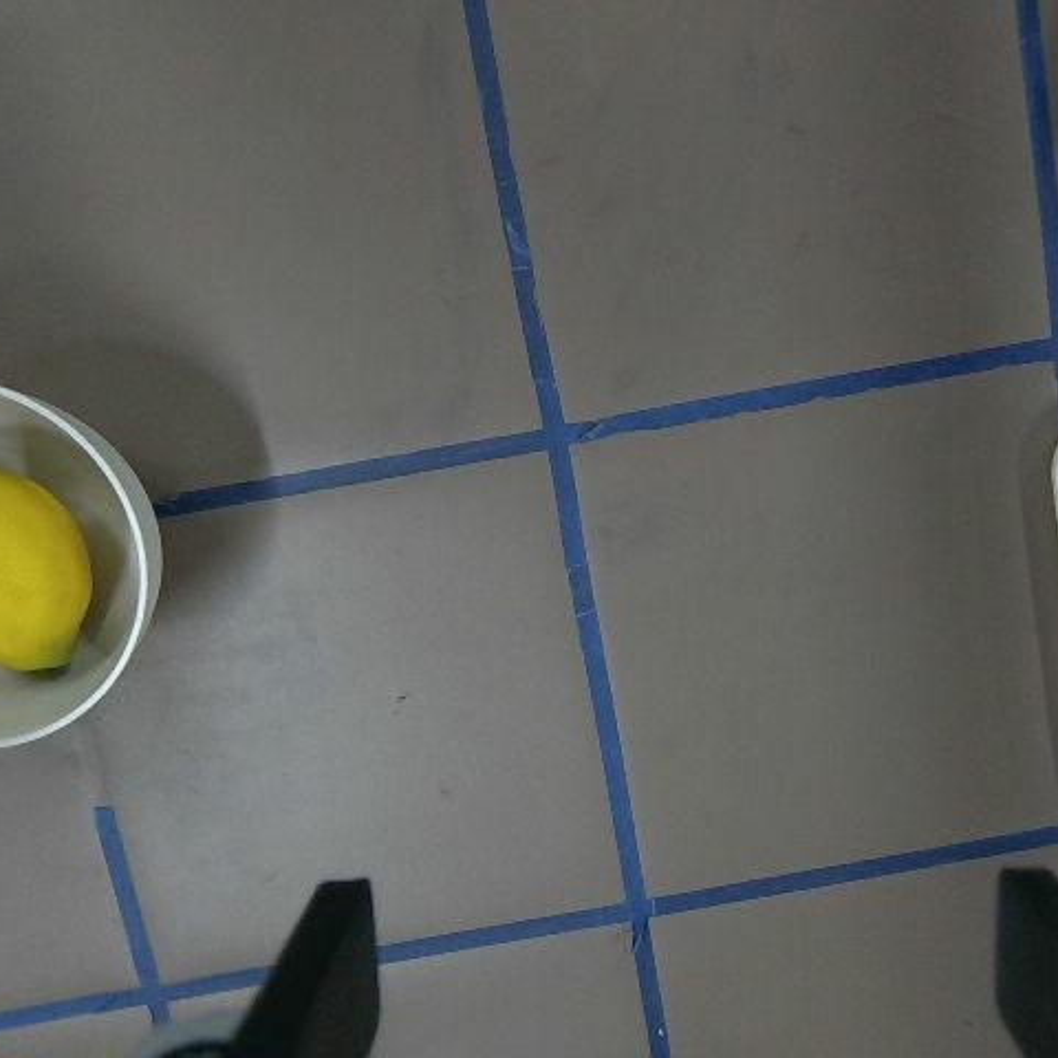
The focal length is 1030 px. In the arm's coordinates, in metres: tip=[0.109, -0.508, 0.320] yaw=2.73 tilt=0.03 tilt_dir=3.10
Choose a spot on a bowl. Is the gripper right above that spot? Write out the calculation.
Bowl: at (122, 576)
Where the gripper would land: (612, 583)
Offset right in the image ≈ -0.225 m
Offset up in the image ≈ 0.011 m
Image right, in the arm's axes = (cos(yaw), sin(yaw)) = (cos(2.73), sin(2.73)) = (-0.916, 0.400)
Image up, in the arm's axes = (-sin(yaw), cos(yaw)) = (-0.400, -0.916)
Move = offset right * image right + offset up * image up = -0.225 * (-0.916, 0.400) + 0.011 * (-0.400, -0.916) = (0.202, -0.100) m
Target = tip + move = (0.109, -0.508) + (0.202, -0.100) = (0.311, -0.608) m
Length of the move = sqrt(0.202^2 + (-0.100)^2) = 0.225 m
Lined up (within 0.02 m)? 0.225 >= 0.02, so no
